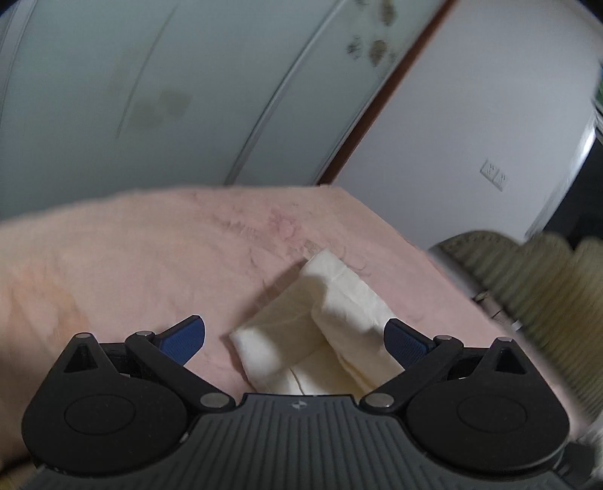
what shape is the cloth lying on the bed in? it's loosely folded and bunched into an uneven mound.
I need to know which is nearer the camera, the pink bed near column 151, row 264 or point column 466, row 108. the pink bed near column 151, row 264
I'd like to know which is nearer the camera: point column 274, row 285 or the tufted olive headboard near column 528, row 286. point column 274, row 285
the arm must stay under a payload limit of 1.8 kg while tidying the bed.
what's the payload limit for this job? the payload limit is 1.8 kg.
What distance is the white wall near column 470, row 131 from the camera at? around 129.3 centimeters
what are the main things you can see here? bed, folded cloth, frosted panels, wall, padded headboard, gripper
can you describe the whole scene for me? a gripper with two dark fingers is over a bed with a pinkish cover, and a cream cloth lies bunched on it. frosted panels stand along the left side, with a plain wall next to them. a padded olive piece that looks like a headboard is at the right edge.
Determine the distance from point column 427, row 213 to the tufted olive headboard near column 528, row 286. around 77.1 centimeters
